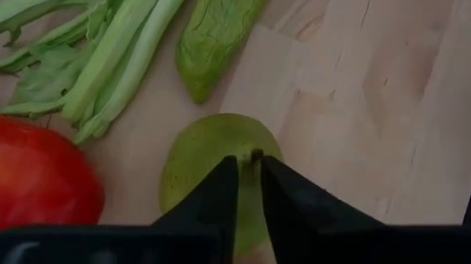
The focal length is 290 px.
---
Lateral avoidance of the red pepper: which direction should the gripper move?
right

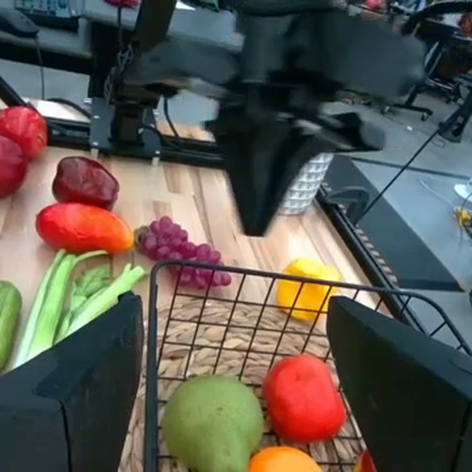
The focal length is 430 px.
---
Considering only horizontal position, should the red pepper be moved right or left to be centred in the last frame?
left

